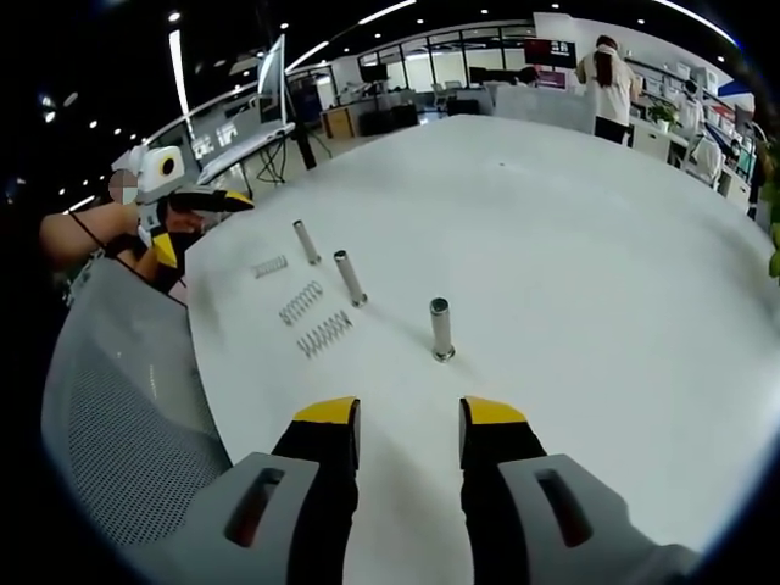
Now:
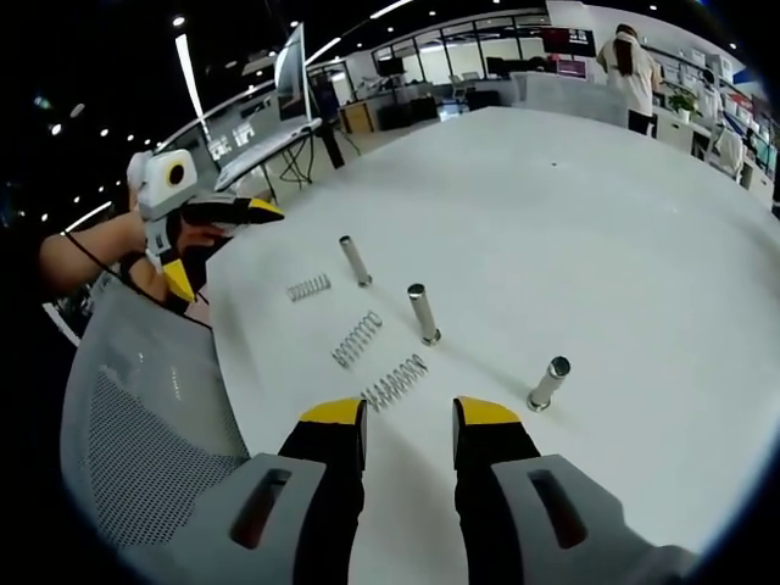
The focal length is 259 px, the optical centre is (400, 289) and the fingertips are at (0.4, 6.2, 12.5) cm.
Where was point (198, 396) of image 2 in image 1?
[173, 371]
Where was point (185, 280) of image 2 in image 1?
[173, 254]
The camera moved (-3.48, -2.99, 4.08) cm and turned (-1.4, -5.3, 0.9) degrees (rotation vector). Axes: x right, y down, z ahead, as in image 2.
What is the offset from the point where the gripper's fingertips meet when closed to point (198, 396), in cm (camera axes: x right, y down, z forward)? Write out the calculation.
Match in image 1: (173, 371)
Lens distortion: too large to triangulate
Depth by eye ≈ 19.5 cm
Right of the camera ≈ -21.7 cm
Down from the camera ≈ 11.5 cm
Offset = (right, down, depth) - fingertips = (-21.7, 11.5, 19.5) - (0.4, 6.2, 12.5) = (-22.1, 5.3, 7.0) cm
If I closed now, would that point be between the fingertips? no
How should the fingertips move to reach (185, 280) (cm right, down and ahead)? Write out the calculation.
Match in image 1: (173, 254)
Lens distortion: too large to triangulate
Depth by eye ≈ 15.8 cm
Right of the camera ≈ -17.6 cm
Down from the camera ≈ -0.7 cm
Offset = (right, down, depth) - fingertips = (-17.6, -0.7, 15.8) - (0.4, 6.2, 12.5) = (-18.0, -6.9, 3.3) cm
If I closed now, would that point be between the fingertips? no
